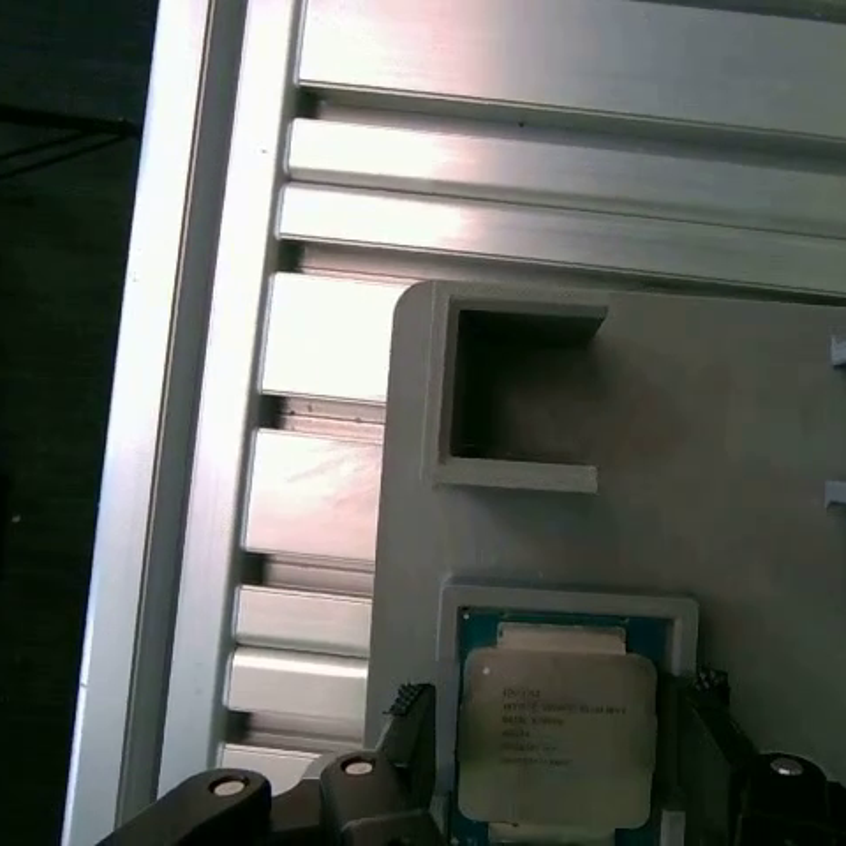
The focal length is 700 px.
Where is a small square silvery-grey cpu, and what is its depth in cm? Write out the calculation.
Pixel: (557, 723)
Opposite edges: (458, 722), (655, 738)
Span in the image = sqrt((655 - 458)^2 + (738 - 722)^2) = 198 px
True span ≈ 4.4 cm
Distance from the camera = focal length * true span / span in the image = 700 * 4.4 / 198 = 15.6 cm
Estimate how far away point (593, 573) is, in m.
0.169
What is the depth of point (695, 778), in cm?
12.9
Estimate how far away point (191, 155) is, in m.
0.177
